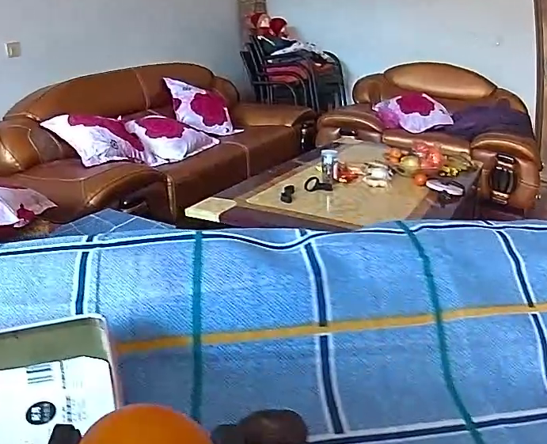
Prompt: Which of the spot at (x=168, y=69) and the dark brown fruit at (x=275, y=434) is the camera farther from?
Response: The farther one is the spot at (x=168, y=69).

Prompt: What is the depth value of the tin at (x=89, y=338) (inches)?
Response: It's 10.4 inches away.

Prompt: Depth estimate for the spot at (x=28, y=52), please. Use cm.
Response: About 239.2 centimetres.

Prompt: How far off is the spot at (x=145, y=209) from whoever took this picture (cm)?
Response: That's 199.8 centimetres.

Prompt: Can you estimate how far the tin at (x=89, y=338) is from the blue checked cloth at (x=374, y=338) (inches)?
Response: About 6.8 inches apart.

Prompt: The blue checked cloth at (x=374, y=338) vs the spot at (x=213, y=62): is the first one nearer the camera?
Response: yes

